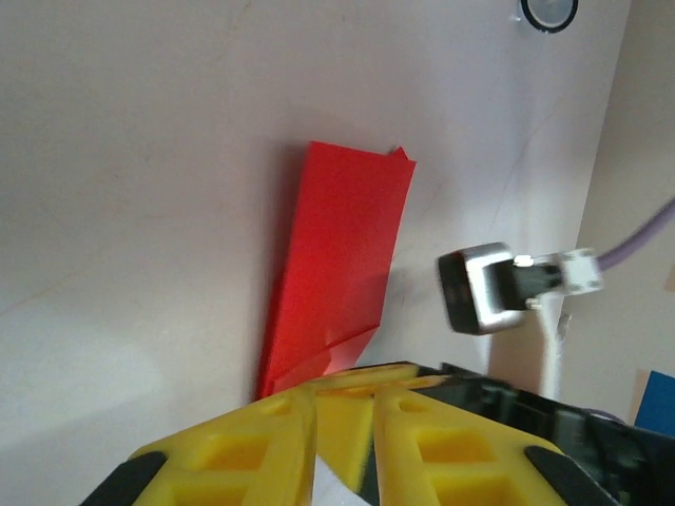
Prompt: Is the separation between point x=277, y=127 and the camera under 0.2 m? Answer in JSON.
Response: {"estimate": true}

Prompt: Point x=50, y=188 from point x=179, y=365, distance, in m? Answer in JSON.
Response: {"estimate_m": 0.078}

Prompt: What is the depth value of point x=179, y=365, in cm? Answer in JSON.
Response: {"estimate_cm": 15.9}

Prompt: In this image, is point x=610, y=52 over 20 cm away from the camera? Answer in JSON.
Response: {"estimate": true}

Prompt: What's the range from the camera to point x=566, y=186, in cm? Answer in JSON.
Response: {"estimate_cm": 48.8}

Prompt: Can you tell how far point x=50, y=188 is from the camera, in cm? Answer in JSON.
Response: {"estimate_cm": 11.4}

